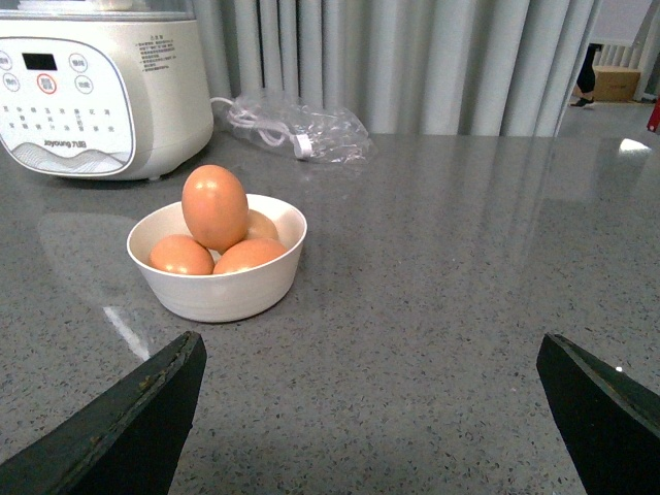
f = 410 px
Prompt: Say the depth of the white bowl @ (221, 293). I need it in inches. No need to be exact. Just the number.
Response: 9

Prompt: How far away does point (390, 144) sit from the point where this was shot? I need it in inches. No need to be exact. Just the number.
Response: 24

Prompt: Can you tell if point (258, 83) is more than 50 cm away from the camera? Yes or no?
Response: yes

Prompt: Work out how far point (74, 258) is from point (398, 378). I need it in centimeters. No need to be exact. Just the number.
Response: 28

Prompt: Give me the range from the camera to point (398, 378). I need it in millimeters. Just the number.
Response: 229

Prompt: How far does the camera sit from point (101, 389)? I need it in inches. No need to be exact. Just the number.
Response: 9

